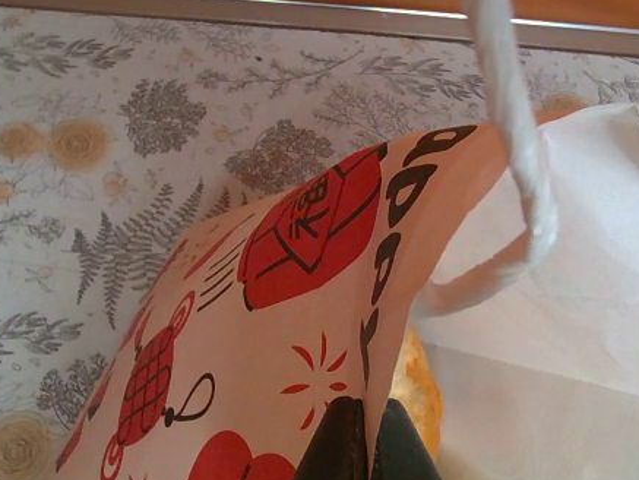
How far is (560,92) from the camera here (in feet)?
1.42

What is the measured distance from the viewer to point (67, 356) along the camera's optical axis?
0.35m

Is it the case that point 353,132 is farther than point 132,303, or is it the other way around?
point 353,132

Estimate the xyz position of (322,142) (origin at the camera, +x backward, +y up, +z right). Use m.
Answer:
(-0.407, 0.070, 0.002)

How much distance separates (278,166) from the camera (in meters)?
0.40

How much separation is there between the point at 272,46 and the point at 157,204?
150mm

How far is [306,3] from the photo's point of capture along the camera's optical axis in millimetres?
463

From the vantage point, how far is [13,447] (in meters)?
0.33

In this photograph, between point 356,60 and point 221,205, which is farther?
point 356,60

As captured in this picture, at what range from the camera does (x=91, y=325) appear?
357 millimetres

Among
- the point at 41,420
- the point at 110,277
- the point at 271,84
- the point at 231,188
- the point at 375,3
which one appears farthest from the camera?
the point at 375,3

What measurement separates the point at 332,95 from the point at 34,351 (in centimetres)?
26.0

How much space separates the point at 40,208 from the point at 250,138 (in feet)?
0.48

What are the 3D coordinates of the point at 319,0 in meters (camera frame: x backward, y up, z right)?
(-0.471, 0.199, 0.000)

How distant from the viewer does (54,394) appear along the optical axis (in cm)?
34.3

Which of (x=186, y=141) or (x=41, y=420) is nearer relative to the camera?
(x=41, y=420)

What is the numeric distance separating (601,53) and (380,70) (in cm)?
18.9

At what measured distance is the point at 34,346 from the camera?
1.152 feet

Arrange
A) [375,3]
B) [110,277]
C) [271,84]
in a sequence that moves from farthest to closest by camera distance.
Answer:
1. [375,3]
2. [271,84]
3. [110,277]

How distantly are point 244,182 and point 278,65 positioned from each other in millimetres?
100

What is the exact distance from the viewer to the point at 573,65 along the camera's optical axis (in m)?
0.44

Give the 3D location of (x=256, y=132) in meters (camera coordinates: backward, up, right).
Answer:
(-0.407, 0.076, -0.044)

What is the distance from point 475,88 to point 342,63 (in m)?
0.10
